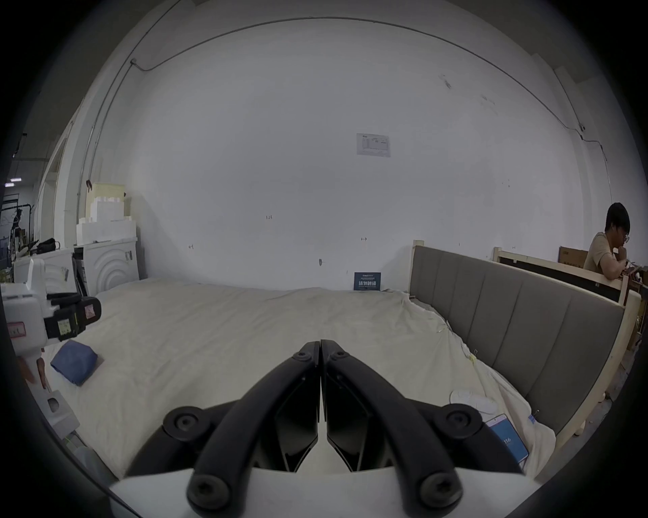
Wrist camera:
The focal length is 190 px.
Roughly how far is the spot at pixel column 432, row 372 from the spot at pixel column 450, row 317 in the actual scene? about 12.7 in
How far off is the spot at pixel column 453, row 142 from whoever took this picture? about 41.8 in
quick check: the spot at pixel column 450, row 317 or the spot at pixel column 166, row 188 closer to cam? the spot at pixel column 450, row 317
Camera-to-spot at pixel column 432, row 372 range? about 16.3 in
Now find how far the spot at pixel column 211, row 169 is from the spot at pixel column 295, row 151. about 24.7 in
